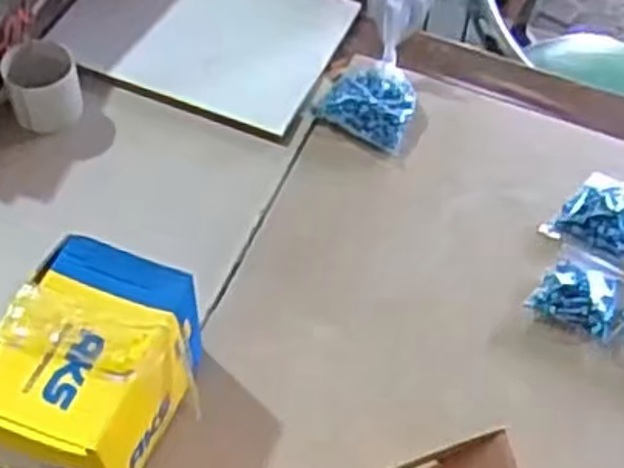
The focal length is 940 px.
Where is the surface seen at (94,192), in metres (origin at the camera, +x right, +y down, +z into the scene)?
(-0.184, -0.035, 0.810)

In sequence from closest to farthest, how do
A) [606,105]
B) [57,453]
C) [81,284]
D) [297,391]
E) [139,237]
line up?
[57,453] < [81,284] < [297,391] < [139,237] < [606,105]

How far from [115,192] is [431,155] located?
0.279 m

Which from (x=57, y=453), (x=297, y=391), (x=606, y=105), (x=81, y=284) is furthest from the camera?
(x=606, y=105)

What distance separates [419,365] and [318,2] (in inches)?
16.43

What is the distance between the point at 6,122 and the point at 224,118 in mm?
188

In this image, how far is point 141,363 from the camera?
611mm

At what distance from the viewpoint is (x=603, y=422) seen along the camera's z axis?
689 millimetres

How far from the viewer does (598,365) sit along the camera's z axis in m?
0.718

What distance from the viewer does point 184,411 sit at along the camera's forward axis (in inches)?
26.73

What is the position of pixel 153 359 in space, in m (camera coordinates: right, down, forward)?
(-0.104, 0.083, 0.620)

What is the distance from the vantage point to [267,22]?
935 millimetres

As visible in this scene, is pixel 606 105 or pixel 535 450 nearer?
pixel 535 450

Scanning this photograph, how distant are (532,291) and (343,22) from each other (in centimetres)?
35.0

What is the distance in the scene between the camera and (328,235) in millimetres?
786

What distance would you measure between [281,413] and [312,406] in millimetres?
24

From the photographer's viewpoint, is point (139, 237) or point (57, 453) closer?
point (57, 453)

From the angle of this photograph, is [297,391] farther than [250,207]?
No

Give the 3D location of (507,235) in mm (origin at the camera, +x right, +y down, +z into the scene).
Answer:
(167, 1, 796)

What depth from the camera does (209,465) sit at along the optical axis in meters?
0.665

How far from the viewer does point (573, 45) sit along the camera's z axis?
1334mm

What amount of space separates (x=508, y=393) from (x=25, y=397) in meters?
0.352

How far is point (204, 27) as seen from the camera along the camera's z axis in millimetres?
931
